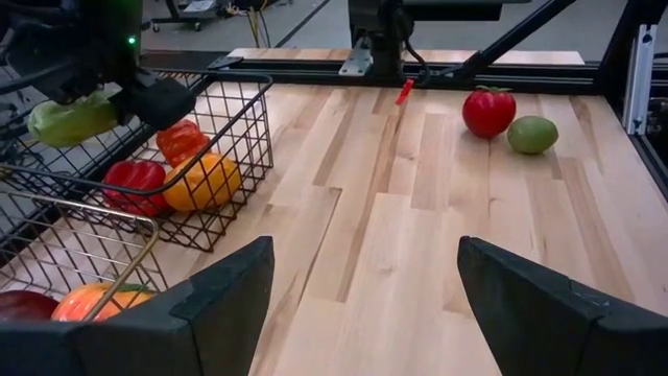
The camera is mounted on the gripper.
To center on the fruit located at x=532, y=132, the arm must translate right.
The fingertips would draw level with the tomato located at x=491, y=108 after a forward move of 37 centimeters.
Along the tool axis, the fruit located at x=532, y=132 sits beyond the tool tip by 33 centimeters.
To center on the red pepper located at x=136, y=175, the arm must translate left.
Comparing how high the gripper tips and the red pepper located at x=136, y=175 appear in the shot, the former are lower.
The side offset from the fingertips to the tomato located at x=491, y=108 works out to 20 centimeters right.
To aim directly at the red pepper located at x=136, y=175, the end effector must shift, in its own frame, down.
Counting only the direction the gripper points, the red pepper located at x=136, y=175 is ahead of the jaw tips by 28 centimeters.
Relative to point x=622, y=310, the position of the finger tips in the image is higher.
